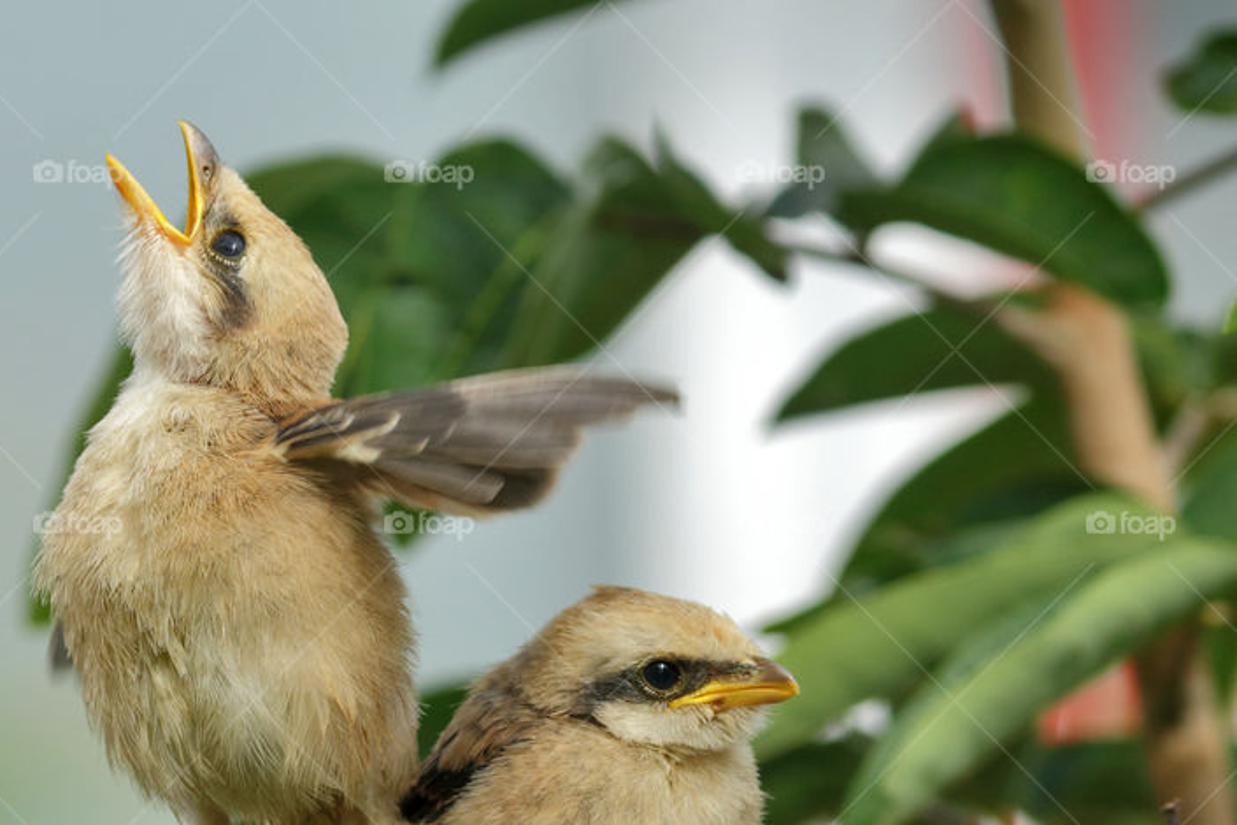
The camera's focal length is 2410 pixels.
By my estimate, the green leaf at (923, 616) is 17.1 inches from the camera.
Seen from the camera, the bird with open beak at (269, 552) lies at a depth of 13.9 inches.
Seen from the camera, the spot at (332, 718) lies at a depth of 13.9 inches.
In the comparison between the spot at (239, 422) and the spot at (1022, 174), the closer to the camera is the spot at (239, 422).
The distance separating the bird with open beak at (269, 552) and the green leaf at (923, 616) is roughly 5.5 inches.
